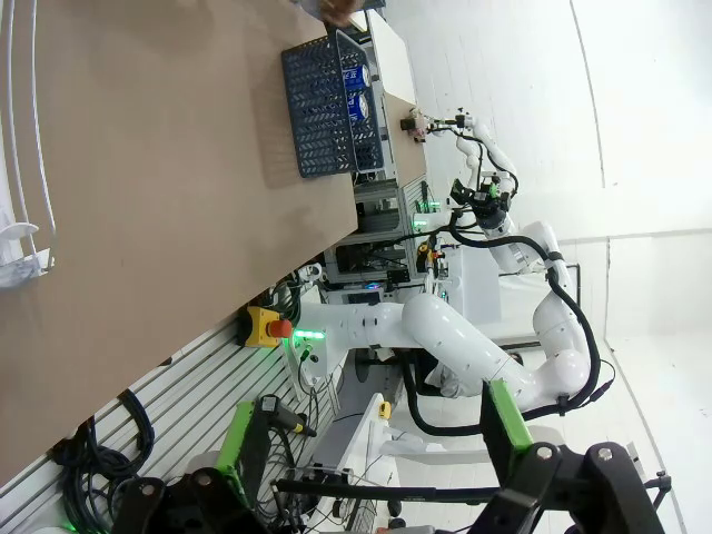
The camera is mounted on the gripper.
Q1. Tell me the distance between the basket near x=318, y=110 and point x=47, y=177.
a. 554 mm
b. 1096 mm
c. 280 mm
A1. a.

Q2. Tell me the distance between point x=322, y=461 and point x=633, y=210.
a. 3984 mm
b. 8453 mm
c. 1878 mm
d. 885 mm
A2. a.

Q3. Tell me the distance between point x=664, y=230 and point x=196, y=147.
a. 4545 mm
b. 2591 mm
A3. a.

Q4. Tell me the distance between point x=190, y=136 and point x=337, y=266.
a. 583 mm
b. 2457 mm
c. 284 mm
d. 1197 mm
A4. b.

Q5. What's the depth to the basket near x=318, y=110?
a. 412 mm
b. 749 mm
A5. b.

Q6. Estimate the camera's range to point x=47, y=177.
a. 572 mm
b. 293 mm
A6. b.

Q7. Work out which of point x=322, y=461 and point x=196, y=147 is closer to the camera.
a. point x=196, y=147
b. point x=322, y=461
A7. a.

